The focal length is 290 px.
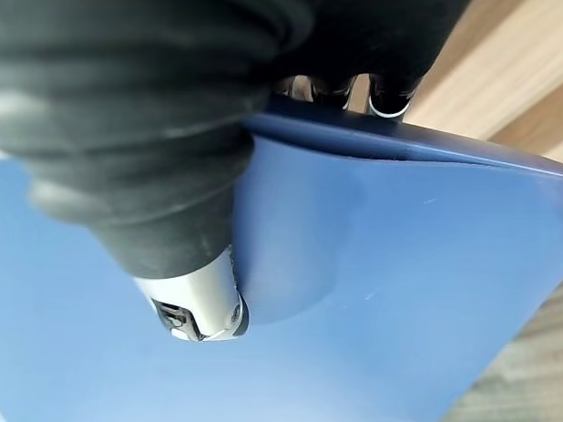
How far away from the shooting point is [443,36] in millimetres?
74

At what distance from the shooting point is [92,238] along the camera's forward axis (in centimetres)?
10.4

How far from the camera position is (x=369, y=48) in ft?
0.262

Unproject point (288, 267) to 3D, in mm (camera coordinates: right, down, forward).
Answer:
(3, 27, 136)

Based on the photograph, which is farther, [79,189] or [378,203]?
[378,203]

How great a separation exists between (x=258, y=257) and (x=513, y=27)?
356mm

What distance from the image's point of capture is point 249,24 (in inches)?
1.82

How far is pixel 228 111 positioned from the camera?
0.204 ft

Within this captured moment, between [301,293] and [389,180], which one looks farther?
[301,293]

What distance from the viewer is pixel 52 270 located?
112mm

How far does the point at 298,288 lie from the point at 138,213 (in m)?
0.099

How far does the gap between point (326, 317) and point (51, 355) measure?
14.4 cm

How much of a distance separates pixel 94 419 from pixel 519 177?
27.1cm

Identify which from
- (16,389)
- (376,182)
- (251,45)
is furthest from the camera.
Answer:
(16,389)

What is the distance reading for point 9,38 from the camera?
0.170 feet

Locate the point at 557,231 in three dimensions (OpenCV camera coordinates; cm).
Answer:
(14.0, 1.1, 15.0)

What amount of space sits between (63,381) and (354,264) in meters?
0.169

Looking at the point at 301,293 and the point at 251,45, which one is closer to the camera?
the point at 251,45

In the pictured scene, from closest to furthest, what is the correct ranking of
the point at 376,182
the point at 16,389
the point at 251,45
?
the point at 251,45 → the point at 376,182 → the point at 16,389

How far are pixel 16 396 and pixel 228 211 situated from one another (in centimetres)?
17.9

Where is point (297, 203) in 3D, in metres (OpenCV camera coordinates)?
(0.006, -0.003, 0.119)

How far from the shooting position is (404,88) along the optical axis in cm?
10.3

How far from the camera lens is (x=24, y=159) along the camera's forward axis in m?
0.050
